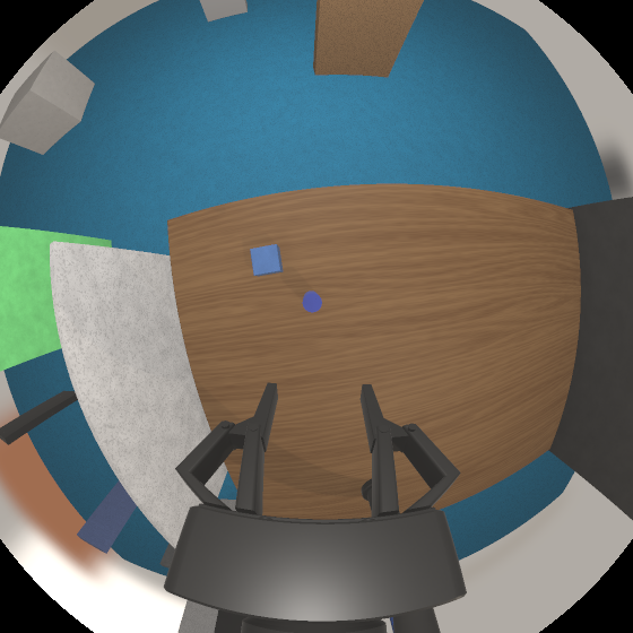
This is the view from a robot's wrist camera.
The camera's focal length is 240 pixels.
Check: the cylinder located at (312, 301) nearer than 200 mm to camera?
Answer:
No.
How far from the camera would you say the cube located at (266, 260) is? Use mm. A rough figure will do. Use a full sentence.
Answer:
Seen from the camera, the cube located at (266, 260) lies at a depth of 381 mm.
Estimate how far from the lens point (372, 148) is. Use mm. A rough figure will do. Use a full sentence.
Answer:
In camera coordinates, point (372, 148) has a depth of 1111 mm.
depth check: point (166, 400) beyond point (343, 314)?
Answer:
Yes.
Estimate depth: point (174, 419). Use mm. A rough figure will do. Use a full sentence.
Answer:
The distance between the lens and point (174, 419) is 658 mm.
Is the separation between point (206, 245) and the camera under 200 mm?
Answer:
No.
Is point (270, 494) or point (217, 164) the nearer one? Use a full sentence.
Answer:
Between point (217, 164) and point (270, 494), the nearer to the camera turns out to be point (270, 494).
